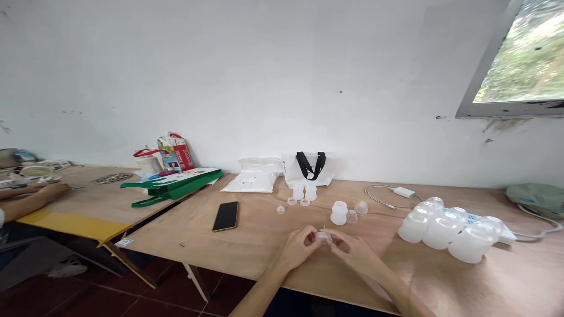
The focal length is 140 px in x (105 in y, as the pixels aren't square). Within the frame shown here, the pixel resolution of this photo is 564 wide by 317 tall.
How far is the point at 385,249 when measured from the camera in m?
0.392

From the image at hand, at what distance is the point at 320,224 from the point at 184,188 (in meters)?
0.694

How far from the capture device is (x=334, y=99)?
632 mm

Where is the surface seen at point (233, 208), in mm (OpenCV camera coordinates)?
(-223, 270, 595)

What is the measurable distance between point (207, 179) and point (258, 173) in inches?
12.43

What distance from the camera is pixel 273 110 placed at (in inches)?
27.22

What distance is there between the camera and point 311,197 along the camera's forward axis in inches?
24.54

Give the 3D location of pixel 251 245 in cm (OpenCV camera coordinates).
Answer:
(-10.4, 34.4, 42.7)

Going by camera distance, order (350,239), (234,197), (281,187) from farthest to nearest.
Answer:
1. (281,187)
2. (234,197)
3. (350,239)

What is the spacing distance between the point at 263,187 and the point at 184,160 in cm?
62.6

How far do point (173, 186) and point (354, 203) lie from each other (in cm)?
84.0

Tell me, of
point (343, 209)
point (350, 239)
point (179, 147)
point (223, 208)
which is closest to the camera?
point (350, 239)

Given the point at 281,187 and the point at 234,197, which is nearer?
the point at 234,197

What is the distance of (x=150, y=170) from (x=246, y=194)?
2.430 feet

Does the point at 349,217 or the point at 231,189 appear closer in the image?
the point at 349,217

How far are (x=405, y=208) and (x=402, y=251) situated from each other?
25.2 cm

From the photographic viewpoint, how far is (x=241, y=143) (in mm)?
861

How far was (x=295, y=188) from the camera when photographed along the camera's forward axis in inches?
25.08

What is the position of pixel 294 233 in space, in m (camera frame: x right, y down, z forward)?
(0.022, 0.255, 0.366)

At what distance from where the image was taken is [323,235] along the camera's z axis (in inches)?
14.30

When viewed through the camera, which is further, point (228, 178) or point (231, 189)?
point (228, 178)

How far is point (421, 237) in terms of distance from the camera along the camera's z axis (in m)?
0.396

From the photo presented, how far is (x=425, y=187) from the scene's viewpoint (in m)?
0.740
